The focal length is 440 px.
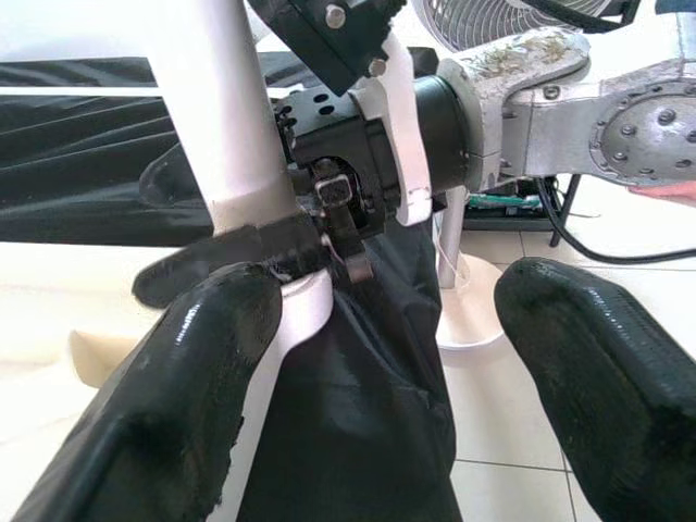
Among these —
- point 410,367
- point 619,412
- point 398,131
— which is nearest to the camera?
point 619,412

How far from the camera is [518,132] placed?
169 mm

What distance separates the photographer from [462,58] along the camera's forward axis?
0.554ft

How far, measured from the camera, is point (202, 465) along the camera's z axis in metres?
0.06

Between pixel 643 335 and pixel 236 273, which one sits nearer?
pixel 643 335

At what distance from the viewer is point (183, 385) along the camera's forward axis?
0.06 metres

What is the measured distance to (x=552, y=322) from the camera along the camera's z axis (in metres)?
0.08

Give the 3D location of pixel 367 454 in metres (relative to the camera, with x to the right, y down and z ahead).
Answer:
(0.009, 0.094, 0.212)

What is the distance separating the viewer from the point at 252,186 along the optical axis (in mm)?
176

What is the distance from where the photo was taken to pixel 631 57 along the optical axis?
0.15 m

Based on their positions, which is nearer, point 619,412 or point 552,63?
point 619,412

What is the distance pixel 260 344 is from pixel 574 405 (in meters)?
0.06

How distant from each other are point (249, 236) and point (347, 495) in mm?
128

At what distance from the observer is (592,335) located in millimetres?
68

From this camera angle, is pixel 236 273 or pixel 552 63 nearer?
pixel 236 273

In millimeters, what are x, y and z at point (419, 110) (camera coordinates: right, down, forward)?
(28, -58, 168)

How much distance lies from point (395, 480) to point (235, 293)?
0.16 metres

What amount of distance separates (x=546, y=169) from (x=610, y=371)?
0.13 metres

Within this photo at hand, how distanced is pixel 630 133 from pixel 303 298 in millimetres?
158

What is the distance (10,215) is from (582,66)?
0.47 metres

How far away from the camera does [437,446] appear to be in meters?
0.22

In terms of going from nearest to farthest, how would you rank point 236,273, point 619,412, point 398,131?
point 619,412, point 236,273, point 398,131

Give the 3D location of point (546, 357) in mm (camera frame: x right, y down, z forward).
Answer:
(37, 18, 81)
